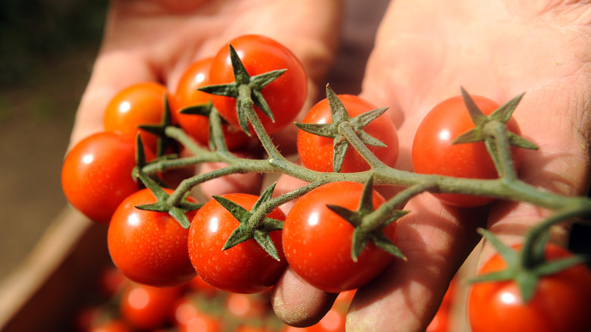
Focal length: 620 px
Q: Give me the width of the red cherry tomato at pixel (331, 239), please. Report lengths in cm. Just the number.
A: 2.8
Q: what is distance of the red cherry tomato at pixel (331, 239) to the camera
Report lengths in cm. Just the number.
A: 16.1
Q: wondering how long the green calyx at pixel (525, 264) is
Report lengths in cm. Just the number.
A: 2.6
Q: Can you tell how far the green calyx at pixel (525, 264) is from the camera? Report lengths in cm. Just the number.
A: 14.1
